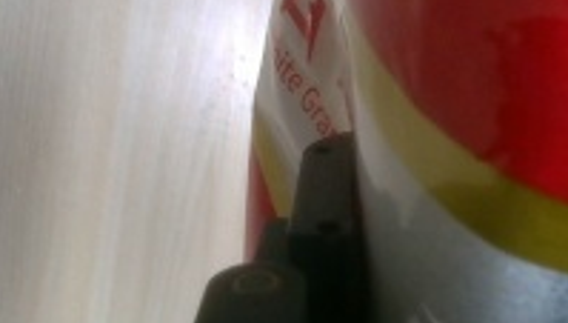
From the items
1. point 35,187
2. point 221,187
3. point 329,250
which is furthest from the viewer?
point 221,187

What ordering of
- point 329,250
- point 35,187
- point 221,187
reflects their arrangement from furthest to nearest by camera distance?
1. point 221,187
2. point 35,187
3. point 329,250

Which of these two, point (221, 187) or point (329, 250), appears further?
point (221, 187)

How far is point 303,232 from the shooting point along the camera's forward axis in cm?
8.2

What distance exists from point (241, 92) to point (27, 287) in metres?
0.133

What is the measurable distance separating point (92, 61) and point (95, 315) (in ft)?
0.322

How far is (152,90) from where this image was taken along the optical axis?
255mm

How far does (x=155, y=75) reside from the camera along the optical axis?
0.835 ft

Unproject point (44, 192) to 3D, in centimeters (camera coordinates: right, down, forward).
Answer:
(-8.0, 1.0, 22.0)

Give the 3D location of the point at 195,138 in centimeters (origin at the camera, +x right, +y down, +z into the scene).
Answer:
(-3.9, -1.0, 28.5)

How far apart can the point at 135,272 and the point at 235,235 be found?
0.232 feet

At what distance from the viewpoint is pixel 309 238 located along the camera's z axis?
0.267ft

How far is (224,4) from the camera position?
0.284 meters

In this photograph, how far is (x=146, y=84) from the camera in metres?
0.251

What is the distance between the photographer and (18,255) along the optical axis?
8.50 inches

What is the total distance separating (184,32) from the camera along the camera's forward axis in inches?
10.40

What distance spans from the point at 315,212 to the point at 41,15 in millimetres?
154

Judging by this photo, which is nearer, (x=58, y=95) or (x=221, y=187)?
(x=58, y=95)

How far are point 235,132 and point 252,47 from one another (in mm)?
43

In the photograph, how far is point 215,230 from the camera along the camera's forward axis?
0.311m

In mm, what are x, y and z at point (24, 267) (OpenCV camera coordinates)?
(-86, 35, 219)

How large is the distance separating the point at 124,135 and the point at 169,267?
0.230ft
